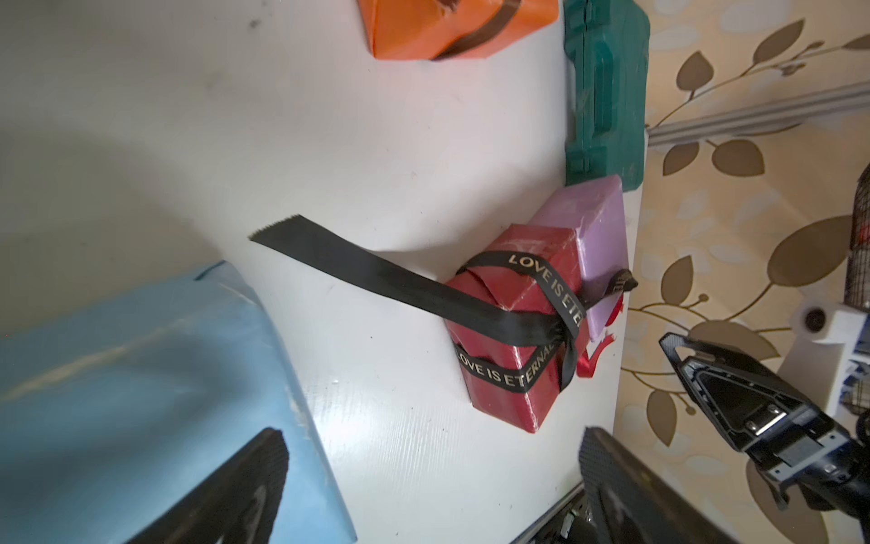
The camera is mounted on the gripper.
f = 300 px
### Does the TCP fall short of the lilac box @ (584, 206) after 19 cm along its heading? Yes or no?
Yes

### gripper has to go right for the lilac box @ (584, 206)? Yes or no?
Yes

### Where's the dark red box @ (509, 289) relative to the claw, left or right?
Right

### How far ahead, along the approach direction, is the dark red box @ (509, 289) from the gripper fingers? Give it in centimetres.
14.2 cm

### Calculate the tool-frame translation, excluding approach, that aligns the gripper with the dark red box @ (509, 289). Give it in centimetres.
5.8 cm to the right; 3.1 cm down

